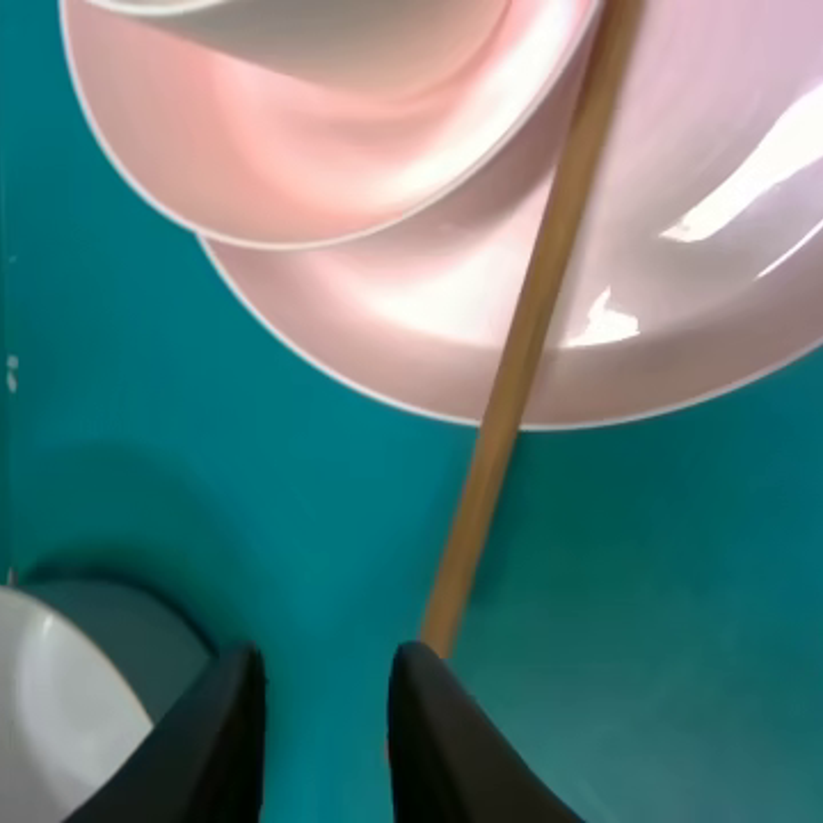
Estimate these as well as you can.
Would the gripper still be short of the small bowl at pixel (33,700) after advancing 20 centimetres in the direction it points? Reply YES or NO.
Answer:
NO.
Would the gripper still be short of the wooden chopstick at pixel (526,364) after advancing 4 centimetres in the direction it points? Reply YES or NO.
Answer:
YES.
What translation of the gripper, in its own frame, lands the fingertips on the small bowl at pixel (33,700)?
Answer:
Left: 10.3 centimetres, down: 13.1 centimetres, forward: 12.2 centimetres.
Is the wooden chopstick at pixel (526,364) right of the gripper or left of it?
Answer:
Right.
